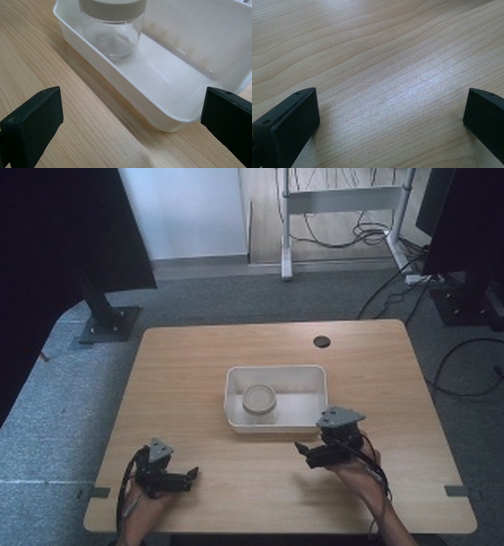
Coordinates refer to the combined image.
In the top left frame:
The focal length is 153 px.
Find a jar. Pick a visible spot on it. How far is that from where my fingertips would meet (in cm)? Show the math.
Where the fingertips would meet: pixel (130, 92), depth ≈ 11.2 cm
Jar: pixel (112, 26), depth ≈ 16.4 cm
Ahead = object depth − fingertip depth = 16.4 − 11.2 = 5.2 cm
Right of the fingertips ≈ -1.5 cm
Down from the fingertips ≈ -6.8 cm
Distance = √(ahead² + right² + down²) = √(5.2² + (-1.5)² + (-6.8)²) = 8.7 cm
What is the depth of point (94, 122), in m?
0.168
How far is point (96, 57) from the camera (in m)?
0.168
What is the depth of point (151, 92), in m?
0.194
